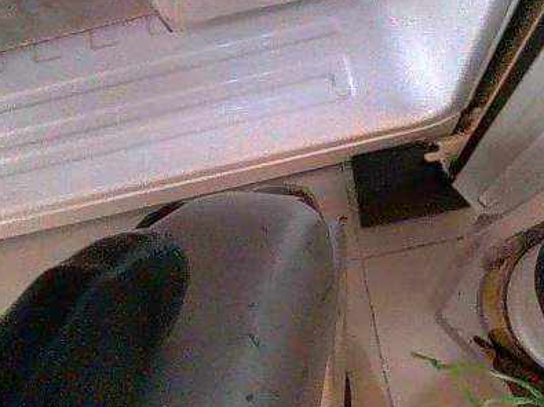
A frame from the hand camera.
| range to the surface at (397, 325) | 477 millimeters |
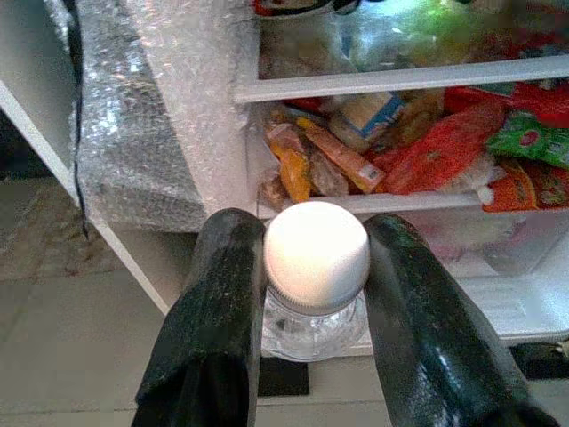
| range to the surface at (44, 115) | 348 millimeters |
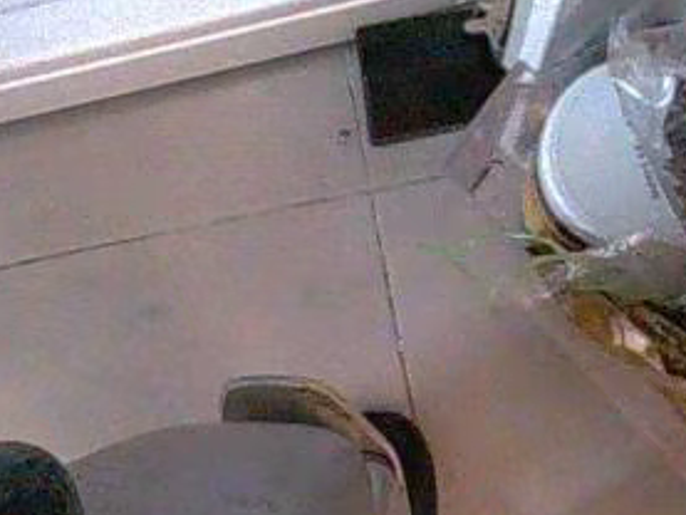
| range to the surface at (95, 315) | 613 millimeters |
